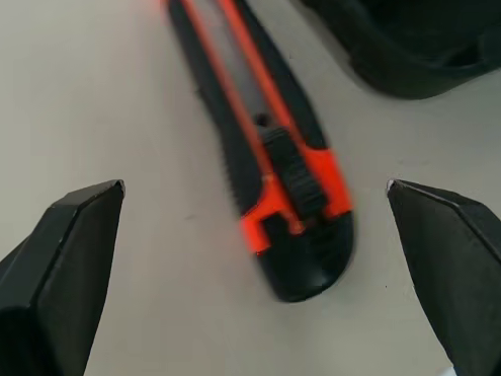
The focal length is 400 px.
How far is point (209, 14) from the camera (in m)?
0.16
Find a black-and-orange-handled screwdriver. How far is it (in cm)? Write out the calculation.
Pixel: (288, 188)
Edges: (213, 120), (302, 89)
Apparent span = √((302 - 213)² + (120 - 89)²) = 94 px
True span ≈ 3.4 cm
Distance = focal length × true span / apparent span = 400 × 3.4 / 94 = 14.5 cm
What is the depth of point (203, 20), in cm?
15.5
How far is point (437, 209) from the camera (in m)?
0.08
